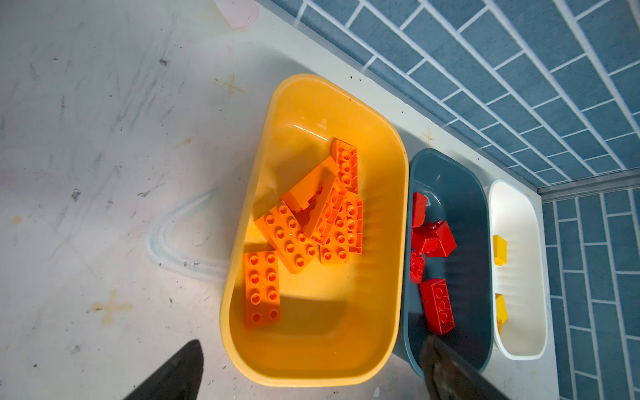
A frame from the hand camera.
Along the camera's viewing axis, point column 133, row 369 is 17.2 cm out.
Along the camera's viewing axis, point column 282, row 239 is 21.8 cm out.
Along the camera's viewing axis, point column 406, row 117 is 37.7 cm out.
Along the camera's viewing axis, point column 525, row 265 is 38.8 cm out.
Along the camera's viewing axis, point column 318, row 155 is 27.5 cm out.
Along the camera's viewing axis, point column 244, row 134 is 23.9 cm out.
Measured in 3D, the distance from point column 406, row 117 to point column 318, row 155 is 20.2 cm.
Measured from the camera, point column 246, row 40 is 25.4 cm away.
